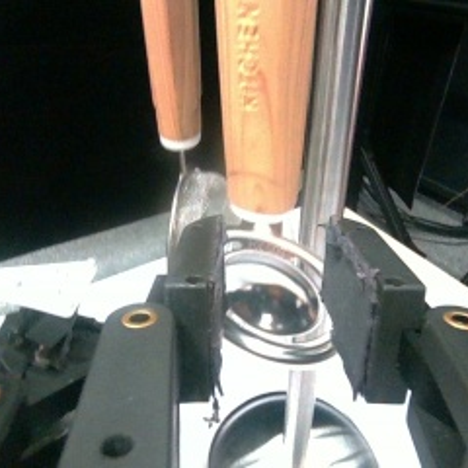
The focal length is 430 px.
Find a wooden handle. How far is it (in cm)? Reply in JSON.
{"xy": [174, 28], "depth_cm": 13.8}
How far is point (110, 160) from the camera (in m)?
1.226
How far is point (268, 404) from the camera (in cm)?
37.0
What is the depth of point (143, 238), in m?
1.386
